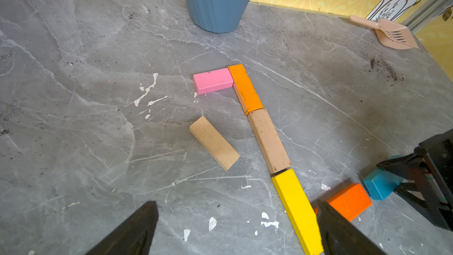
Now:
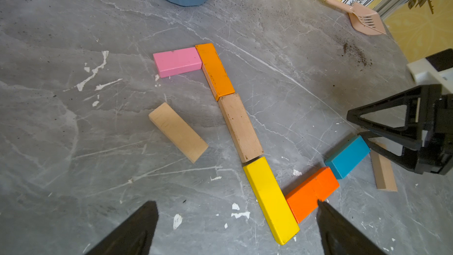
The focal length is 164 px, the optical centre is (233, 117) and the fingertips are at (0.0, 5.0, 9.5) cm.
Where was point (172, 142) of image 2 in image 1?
[208, 151]
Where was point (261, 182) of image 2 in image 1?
[289, 193]
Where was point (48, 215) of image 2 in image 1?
[112, 207]
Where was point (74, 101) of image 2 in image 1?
[132, 114]
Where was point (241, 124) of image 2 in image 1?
[269, 137]
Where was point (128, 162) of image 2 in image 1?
[172, 167]
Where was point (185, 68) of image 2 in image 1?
[219, 86]
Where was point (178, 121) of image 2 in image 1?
[213, 132]
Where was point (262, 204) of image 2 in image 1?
[290, 215]
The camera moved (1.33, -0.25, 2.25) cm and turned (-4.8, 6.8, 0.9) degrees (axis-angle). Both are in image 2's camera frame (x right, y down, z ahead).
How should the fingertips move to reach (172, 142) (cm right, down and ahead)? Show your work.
Same point in image 1: (208, 151)
Lens distortion: small
Corrected for the turn = (208, 151) rotated by (4.8, -6.8, -0.9) degrees = (189, 138)
Disparity in x = 189 − 172 = 17 px
Pixels from centre = 189 − 233 = -44 px
Depth = (focal length × move right − pixels from centre × move ahead) / disparity = (164 × 1.33 − (-44) × 2.25) / 17 = (218.12 − (-99)) / 17 = 317.12 / 17 = 18.7 cm
Right of the camera ≈ -7.0 cm
Down from the camera ≈ 2.7 cm
Offset = (right, down, depth) − fingertips = (-7.0, 2.7, 18.7) − (0.0, 5.0, 9.5) = (-7.0, -2.3, 9.2) cm
Between the fingers? no
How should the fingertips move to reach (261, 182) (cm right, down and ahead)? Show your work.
Same point in image 1: (289, 193)
Lens distortion: small
Corrected for the turn = (289, 193) rotated by (4.8, -6.8, -0.9) degrees = (268, 174)
Disparity in y = 174 − 182 = -8 px, too small to triangulate
Estimated depth ≈ 20.1 cm
Right of the camera ≈ 3.4 cm
Down from the camera ≈ 7.5 cm
Offset = (right, down, depth) − fingertips = (3.4, 7.5, 20.1) − (0.0, 5.0, 9.5) = (3.4, 2.5, 10.6) cm
Between the fingers? no
